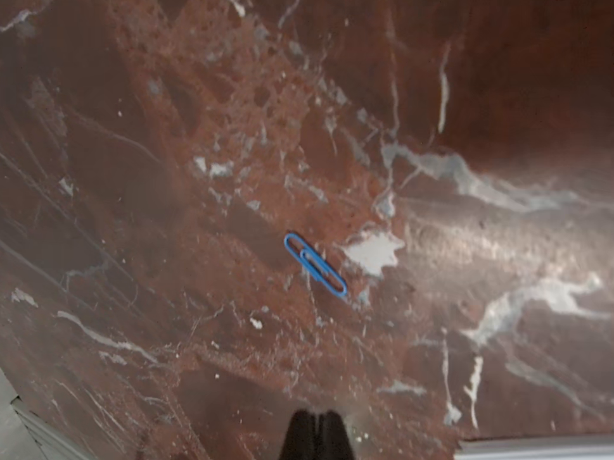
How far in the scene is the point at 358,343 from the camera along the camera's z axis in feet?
0.54

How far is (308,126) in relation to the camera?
0.13m

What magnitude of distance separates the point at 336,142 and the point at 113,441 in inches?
16.61

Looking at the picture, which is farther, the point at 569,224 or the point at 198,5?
the point at 198,5

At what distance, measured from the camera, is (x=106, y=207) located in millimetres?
214

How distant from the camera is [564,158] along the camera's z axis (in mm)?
94

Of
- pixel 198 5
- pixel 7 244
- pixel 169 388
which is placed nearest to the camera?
pixel 198 5

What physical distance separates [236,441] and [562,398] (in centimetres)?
20.0

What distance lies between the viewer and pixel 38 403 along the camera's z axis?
1.777 feet

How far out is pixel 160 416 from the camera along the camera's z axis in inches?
12.75

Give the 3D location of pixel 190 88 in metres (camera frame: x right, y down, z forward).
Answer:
(-0.040, -0.046, 0.143)

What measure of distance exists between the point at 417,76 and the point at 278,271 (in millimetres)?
92

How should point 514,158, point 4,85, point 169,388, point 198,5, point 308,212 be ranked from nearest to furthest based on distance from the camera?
point 514,158 → point 198,5 → point 308,212 → point 4,85 → point 169,388

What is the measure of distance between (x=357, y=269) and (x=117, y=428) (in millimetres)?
355

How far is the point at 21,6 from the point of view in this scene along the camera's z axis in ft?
0.55

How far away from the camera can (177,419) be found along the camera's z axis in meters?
0.31

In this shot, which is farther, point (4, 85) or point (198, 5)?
point (4, 85)

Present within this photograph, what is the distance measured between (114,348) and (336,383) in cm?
19.1

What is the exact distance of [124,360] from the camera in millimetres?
308

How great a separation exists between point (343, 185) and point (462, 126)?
0.04m

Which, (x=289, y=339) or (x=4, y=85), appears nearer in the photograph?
(x=289, y=339)

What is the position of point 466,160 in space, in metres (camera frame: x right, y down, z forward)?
(0.040, -0.017, 0.106)

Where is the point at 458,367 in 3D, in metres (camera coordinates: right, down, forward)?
(0.050, 0.042, 0.144)
